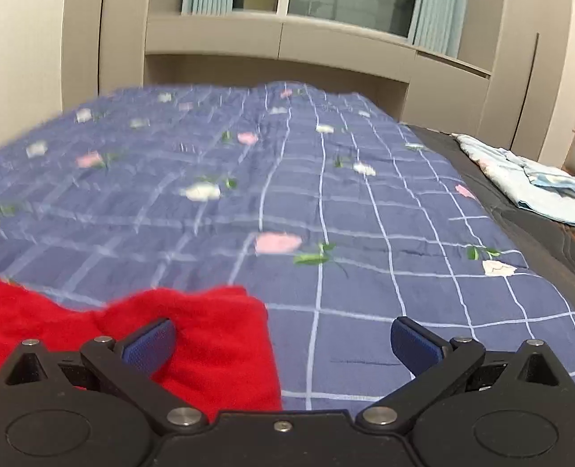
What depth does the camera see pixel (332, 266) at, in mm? Somewhere near 284 mm.
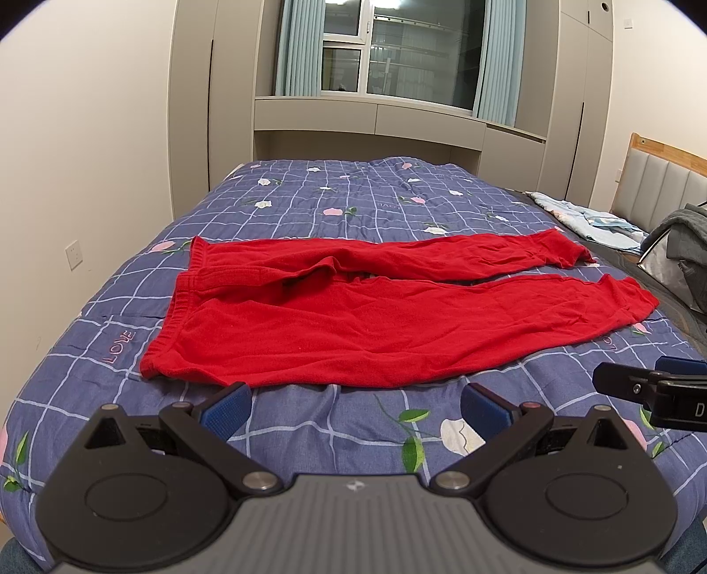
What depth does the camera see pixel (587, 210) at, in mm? Somewhere near 1142 mm.
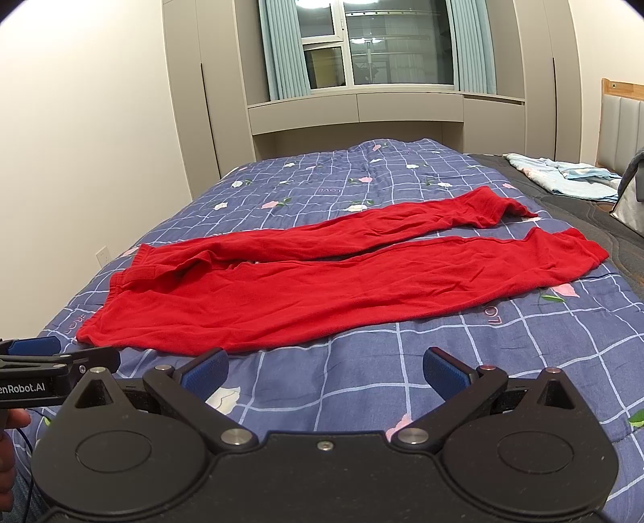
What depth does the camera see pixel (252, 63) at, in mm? Somewhere near 1652 mm.
